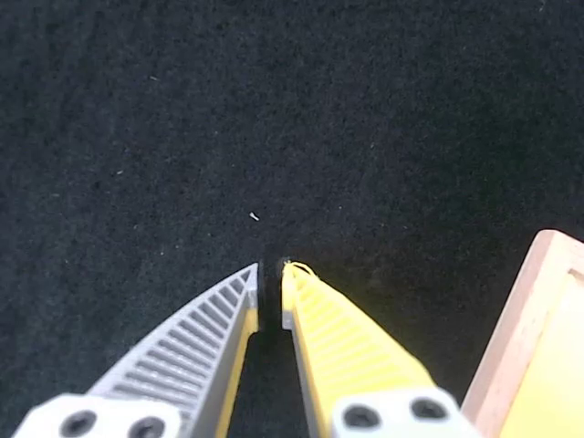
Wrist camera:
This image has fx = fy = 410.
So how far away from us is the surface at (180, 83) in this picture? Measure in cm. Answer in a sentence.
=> Seen from the camera, the surface at (180, 83) lies at a depth of 13.6 cm.
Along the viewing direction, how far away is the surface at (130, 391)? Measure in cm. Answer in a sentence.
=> In camera coordinates, the surface at (130, 391) has a depth of 7.8 cm.
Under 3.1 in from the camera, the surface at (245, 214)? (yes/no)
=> no
